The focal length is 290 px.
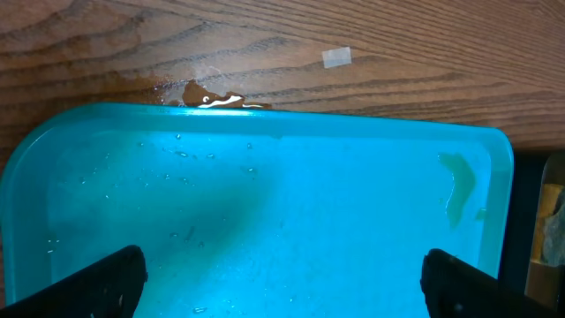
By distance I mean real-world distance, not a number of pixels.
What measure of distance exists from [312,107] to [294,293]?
146 mm

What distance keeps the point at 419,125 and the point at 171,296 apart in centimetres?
22.7

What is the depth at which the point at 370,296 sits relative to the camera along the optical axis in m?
0.260

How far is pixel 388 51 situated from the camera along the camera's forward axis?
234 mm

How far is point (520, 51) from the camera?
0.305 metres

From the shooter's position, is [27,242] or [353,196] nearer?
[27,242]

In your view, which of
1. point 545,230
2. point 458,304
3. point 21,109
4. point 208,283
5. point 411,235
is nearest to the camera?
point 458,304

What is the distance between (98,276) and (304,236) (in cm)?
16.6

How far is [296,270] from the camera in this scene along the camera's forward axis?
0.224 metres

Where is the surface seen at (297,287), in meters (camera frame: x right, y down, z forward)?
(0.011, 0.101, 0.227)

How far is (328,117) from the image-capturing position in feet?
0.663

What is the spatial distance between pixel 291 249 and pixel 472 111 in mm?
228

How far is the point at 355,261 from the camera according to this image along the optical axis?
247 millimetres

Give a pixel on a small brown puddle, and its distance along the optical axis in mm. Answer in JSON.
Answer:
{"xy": [207, 94], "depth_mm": 181}

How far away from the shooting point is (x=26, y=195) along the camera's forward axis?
141 millimetres

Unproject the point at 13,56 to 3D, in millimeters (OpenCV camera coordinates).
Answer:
(-135, -51, 141)

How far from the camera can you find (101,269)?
7.4cm

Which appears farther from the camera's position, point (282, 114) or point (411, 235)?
point (411, 235)
